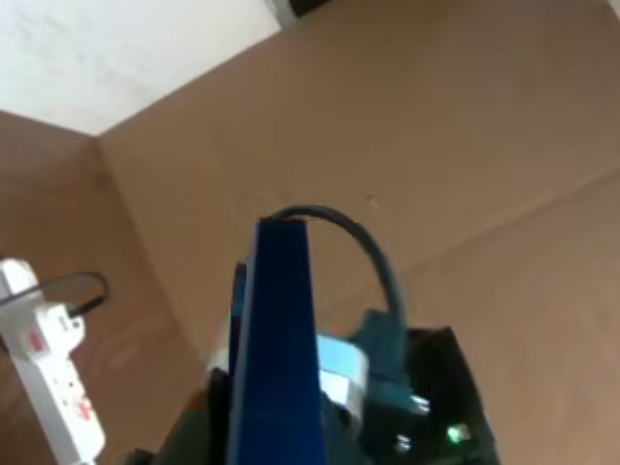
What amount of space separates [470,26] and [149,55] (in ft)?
1.460

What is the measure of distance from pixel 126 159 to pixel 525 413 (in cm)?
69.7

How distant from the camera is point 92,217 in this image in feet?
2.907

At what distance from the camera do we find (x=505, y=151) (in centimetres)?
89.0

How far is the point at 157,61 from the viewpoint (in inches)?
33.53

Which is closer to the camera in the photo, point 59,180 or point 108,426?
point 108,426

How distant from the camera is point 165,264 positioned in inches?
38.83

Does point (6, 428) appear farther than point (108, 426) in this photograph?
No

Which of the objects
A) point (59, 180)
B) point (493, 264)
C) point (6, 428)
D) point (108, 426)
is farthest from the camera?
point (493, 264)

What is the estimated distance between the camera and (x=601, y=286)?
87.7cm

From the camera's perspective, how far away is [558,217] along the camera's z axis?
34.71 inches

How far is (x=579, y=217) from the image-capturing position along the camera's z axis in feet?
2.877

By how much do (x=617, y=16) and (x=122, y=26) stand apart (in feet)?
2.105

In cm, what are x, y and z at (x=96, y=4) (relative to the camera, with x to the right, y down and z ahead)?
(-22.5, -24.0, 64.2)

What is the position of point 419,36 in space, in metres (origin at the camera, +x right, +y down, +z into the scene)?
(0.154, -0.281, 0.905)

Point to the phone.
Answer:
(270, 376)

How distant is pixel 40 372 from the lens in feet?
1.905

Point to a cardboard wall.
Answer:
(515, 141)

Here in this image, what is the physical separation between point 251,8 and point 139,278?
0.427 m
